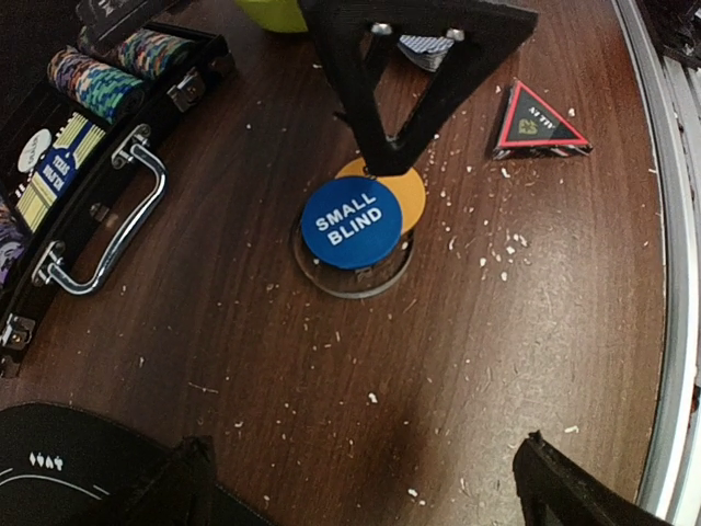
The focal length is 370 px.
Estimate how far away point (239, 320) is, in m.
0.18
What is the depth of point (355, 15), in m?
0.08
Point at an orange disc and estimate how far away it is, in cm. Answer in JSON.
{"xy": [408, 189], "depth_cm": 18.1}
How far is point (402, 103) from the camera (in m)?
0.21
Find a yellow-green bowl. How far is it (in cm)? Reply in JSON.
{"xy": [276, 15], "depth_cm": 21.0}
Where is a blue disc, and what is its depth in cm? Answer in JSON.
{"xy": [352, 216], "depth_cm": 17.5}
